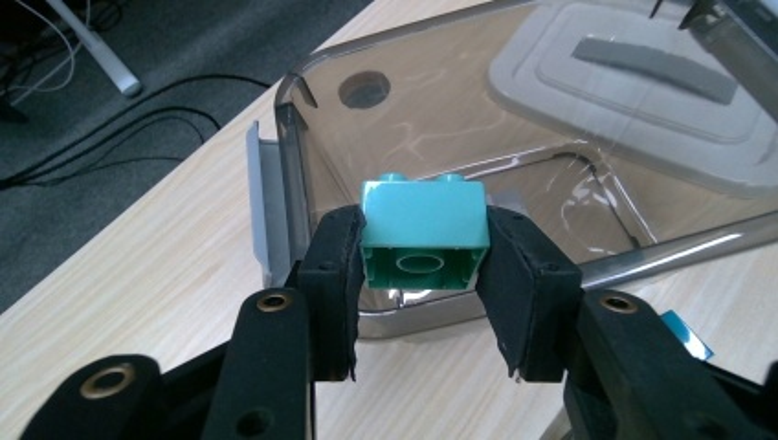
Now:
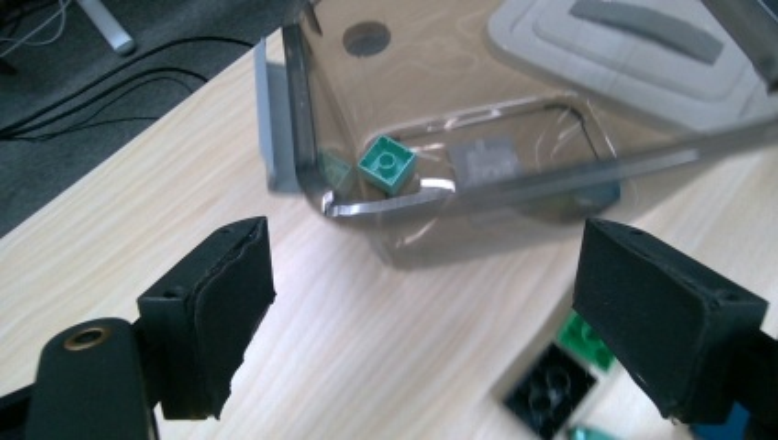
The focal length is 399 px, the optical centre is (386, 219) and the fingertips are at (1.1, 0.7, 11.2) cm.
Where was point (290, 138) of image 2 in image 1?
[285, 222]
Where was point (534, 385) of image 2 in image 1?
out of view
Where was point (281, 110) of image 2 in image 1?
[275, 194]
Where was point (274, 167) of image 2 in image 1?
[269, 265]
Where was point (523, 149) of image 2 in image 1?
[534, 203]
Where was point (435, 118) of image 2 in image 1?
[438, 172]
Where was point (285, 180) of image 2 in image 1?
[280, 276]
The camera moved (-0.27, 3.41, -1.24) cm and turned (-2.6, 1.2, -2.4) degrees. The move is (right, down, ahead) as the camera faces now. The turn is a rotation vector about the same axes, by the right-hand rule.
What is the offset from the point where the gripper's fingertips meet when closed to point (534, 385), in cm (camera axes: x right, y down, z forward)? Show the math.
Same point in image 1: out of view, so can't triangulate
Estimated depth ≈ 23.1 cm
Right of the camera ≈ 8.7 cm
Down from the camera ≈ 9.8 cm
From the fingertips = (right, down, depth) - fingertips = (8.7, 9.8, 23.1) - (1.1, 0.7, 11.2) = (7.6, 9.1, 11.9) cm
Would the fingertips close on that exact spot? no
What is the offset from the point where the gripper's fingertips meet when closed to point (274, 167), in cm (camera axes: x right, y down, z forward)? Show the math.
Same point in image 1: (269, 265)
Lens distortion: small
With the camera's turn undone = (269, 265) rotated by (2.6, -1.2, 2.4) degrees = (259, 242)
Disparity in y = 242 - 167 = 75 px
Pixels from centre = 242 - 219 = 23 px
Depth = (focal length × move down - pixels from centre × move ahead) / disparity = (399 × 3.41 - 23 × (-1.24)) / 75 = (1360.59 - (-28.52)) / 75 = 1389.11 / 75 = 18.5 cm
Right of the camera = (x - centre x) × depth / focal length = (274 - 386) × 18.5 / 399 = -5.2 cm
Down from the camera = (y - centre y) × depth / focal length = (167 - 219) × 18.5 / 399 = -2.4 cm
From the fingertips = (right, down, depth) - fingertips = (-5.2, -2.4, 18.5) - (1.1, 0.7, 11.2) = (-6.3, -3.1, 7.3) cm
Would the fingertips close on that exact spot? no
